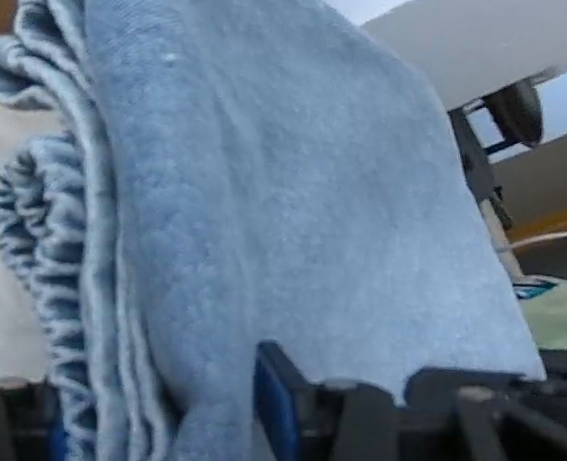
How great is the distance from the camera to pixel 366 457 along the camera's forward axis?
83 mm

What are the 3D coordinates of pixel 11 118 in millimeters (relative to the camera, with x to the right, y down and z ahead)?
(-260, -108, 560)

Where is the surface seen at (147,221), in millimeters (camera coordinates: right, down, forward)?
(-25, -2, 116)

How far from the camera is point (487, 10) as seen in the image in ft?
2.057

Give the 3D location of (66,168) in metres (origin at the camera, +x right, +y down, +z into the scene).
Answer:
(-0.045, -0.013, 0.126)

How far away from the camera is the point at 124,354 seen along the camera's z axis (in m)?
0.116

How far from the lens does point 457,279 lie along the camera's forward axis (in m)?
0.249

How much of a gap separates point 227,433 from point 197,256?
0.034 meters

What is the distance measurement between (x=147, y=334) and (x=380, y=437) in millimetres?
50

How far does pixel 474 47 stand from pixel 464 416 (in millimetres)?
669

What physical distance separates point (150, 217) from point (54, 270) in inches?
1.07

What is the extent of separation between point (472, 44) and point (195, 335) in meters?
0.657

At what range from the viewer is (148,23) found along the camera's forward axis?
12.4cm

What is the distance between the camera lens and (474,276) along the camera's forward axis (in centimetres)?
25.6

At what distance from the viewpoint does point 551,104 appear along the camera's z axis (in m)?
2.103

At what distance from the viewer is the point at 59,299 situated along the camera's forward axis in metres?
0.125

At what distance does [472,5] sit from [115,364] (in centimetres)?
61.5

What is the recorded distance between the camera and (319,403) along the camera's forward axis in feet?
0.361
